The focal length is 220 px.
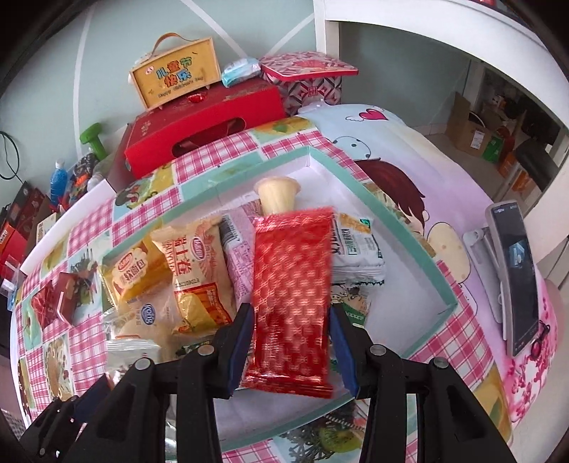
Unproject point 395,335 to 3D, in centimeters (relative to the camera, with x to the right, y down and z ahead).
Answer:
(8.7, 6.9, 15.4)

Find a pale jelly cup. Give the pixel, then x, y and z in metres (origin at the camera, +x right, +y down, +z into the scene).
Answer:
(277, 192), at (-0.010, -0.054, 0.199)

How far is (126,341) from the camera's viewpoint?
0.124m

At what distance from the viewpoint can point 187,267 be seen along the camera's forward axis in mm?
150

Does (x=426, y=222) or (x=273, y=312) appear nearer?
(x=273, y=312)

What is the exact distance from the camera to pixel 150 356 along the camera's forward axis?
0.122 meters

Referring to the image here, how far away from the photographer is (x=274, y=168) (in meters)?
0.244

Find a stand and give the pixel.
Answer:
[485, 273]

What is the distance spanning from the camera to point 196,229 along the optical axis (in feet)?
0.540

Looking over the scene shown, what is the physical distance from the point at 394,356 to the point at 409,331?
0.341 feet

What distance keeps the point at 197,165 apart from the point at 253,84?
0.271m

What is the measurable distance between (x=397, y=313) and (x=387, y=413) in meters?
0.131

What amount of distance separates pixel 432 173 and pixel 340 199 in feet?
0.485

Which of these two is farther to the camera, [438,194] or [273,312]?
[438,194]

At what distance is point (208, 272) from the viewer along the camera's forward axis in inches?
6.13

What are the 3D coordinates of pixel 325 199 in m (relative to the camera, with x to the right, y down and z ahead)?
(0.040, -0.056, 0.229)

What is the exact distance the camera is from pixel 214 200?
234 millimetres

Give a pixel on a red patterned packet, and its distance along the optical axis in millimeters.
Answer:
(292, 285), 135 millimeters

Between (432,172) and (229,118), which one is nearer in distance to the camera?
(432,172)

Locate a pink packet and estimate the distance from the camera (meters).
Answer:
[238, 256], 0.167 meters

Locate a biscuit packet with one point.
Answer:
(359, 249)

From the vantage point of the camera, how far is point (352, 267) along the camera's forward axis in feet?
0.485
